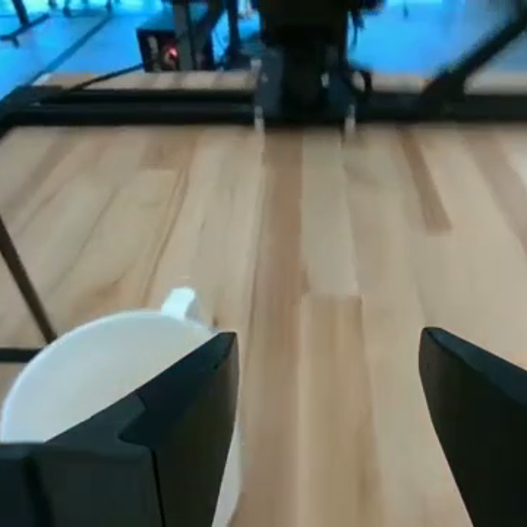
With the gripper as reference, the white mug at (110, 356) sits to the left.
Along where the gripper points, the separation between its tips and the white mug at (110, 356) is 9.0 cm.
